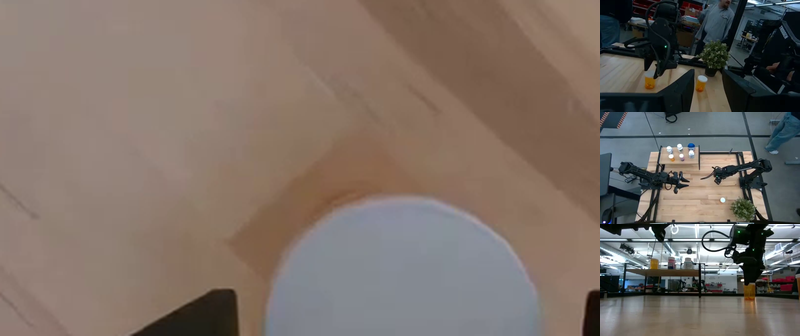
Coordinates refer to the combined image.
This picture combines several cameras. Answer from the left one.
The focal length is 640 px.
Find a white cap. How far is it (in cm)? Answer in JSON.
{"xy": [400, 334], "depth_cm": 10.0}
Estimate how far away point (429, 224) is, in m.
0.10
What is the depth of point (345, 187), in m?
0.17
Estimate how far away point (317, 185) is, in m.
0.17
